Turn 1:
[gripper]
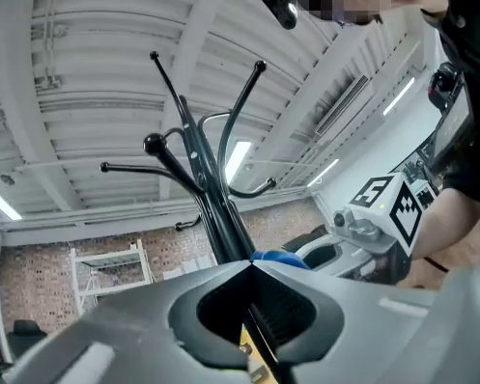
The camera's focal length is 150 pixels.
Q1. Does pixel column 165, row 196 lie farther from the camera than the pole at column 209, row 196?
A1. yep

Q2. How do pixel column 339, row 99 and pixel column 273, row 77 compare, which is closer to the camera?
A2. pixel column 273, row 77

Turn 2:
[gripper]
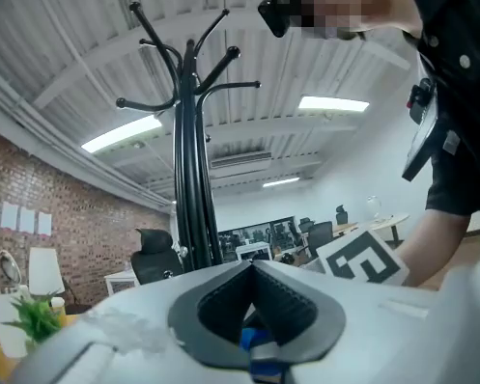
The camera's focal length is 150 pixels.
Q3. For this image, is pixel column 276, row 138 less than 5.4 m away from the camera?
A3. yep

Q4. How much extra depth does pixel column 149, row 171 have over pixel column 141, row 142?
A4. 0.85 m

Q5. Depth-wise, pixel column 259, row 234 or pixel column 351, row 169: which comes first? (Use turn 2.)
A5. pixel column 351, row 169

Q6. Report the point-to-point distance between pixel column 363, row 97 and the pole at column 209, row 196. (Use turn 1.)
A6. 3.67 m

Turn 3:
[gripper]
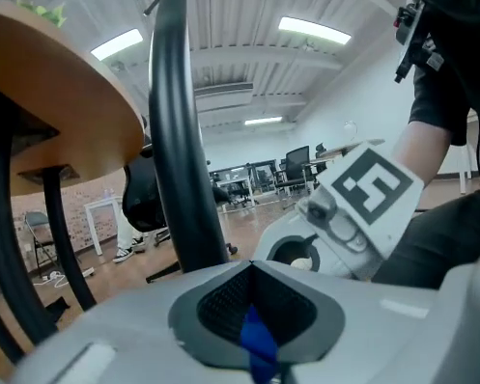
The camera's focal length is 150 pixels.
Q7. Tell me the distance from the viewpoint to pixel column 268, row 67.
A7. 2.65 m

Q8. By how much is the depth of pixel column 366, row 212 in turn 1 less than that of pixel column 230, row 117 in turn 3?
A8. 4.38 m

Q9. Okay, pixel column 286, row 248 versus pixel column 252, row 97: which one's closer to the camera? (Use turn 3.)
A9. pixel column 286, row 248

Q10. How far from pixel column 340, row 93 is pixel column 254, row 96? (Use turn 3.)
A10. 2.38 m

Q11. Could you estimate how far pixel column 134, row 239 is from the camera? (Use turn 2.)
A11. 3.31 m

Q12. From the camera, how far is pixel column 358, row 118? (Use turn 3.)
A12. 2.41 m

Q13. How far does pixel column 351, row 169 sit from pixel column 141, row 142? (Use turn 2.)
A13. 4.77 m

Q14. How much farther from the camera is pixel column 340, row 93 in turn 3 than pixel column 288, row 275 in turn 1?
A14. 2.55 m

